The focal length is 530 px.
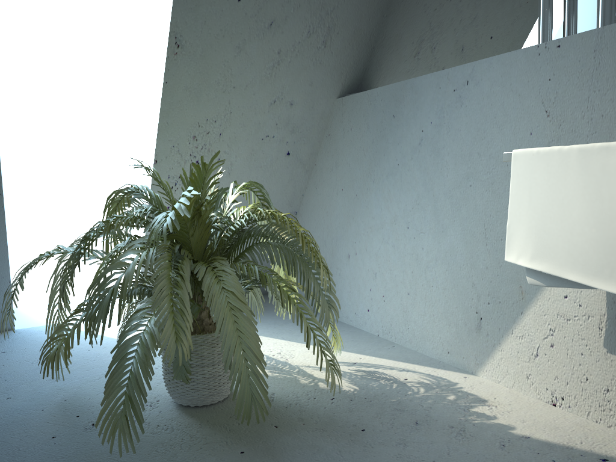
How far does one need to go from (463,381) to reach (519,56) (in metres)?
1.22

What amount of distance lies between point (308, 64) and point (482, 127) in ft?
3.33

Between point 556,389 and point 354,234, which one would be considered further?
point 354,234

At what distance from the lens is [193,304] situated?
5.74 ft

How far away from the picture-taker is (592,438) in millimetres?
1601

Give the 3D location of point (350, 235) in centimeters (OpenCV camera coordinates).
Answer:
(23, 2, 285)

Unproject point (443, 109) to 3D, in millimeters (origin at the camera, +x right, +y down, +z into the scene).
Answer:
(554, -500, 2188)

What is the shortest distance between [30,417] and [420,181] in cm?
176

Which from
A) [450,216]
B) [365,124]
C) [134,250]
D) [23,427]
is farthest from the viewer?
[365,124]

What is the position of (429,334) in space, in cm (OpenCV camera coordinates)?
(54, 46, 236)

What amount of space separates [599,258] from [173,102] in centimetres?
189

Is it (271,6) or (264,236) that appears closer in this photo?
(264,236)

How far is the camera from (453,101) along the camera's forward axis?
2.14 meters

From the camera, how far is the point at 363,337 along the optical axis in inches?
106

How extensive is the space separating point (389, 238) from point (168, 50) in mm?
1313

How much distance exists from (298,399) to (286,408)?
9 cm

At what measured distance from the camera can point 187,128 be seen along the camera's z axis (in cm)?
261

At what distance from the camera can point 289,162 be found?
9.95ft

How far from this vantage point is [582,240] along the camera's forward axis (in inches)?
58.0

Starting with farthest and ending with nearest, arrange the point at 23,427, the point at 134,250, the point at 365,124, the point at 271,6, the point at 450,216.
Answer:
the point at 365,124 → the point at 271,6 → the point at 450,216 → the point at 23,427 → the point at 134,250

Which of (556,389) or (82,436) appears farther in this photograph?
(556,389)

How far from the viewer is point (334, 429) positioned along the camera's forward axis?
1700mm

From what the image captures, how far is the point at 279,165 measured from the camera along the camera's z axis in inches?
119
